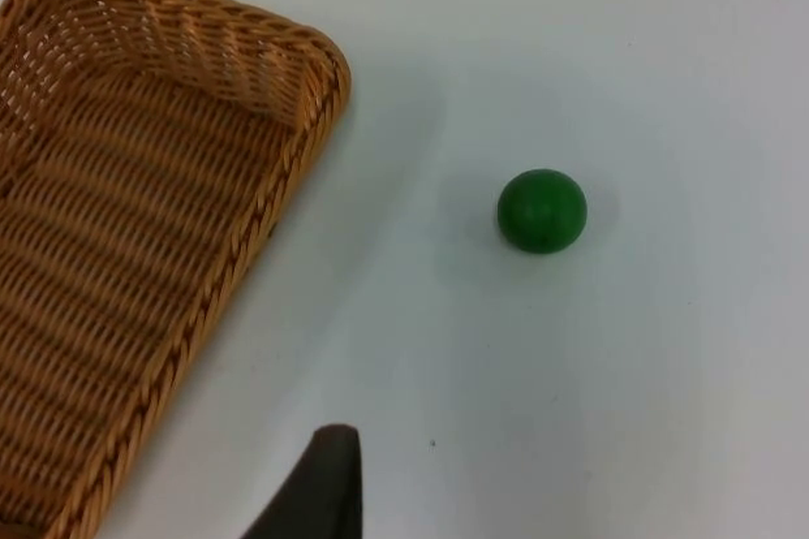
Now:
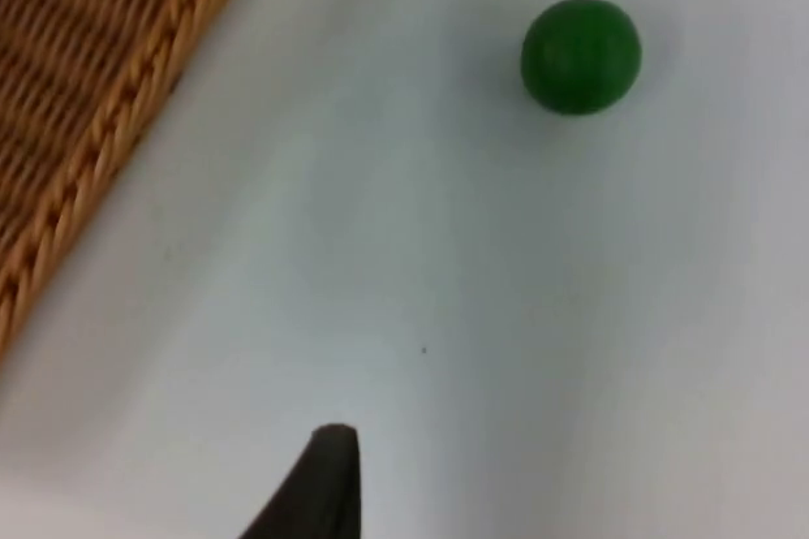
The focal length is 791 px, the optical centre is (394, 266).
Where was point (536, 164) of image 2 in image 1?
[517, 295]
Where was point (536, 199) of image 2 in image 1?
[519, 322]
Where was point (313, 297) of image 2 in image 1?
[342, 404]
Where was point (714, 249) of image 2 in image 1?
[666, 356]
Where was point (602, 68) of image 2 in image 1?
[558, 215]
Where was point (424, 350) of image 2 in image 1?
[435, 447]
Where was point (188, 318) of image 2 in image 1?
[238, 424]
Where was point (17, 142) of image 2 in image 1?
[113, 289]
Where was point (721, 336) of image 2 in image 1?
[681, 427]
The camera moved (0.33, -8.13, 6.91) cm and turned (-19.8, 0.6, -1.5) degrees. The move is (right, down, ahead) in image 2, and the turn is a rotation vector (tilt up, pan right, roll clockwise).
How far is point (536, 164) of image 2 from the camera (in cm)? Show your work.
Same point in image 1: (517, 295)
Lens distortion: small
With the camera's turn undone = (517, 295) rotated by (19.8, -0.6, 1.5) degrees = (517, 17)
Parallax in y = 17 - 164 = -147 px
Pixels from centre = 17 - 266 = -249 px
Depth = (focal length · move down - pixels from centre · move ahead) / parallax = (791 · (-8.13) - (-249) · 6.91) / (-147) = (-6430.83 - (-1720.59)) / (-147) = -4710.24 / (-147) = 32.0 cm
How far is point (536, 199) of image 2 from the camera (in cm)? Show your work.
Same point in image 1: (519, 322)
Lens distortion: small
With the camera's turn undone = (519, 322) rotated by (19.8, -0.6, 1.5) degrees = (517, 46)
Parallax in y = 46 - 199 = -153 px
Pixels from centre = 46 - 266 = -220 px
Depth = (focal length · move down - pixels from centre · move ahead) / parallax = (791 · (-8.13) - (-220) · 6.91) / (-153) = (-6430.83 - (-1520.2)) / (-153) = -4910.63 / (-153) = 32.1 cm
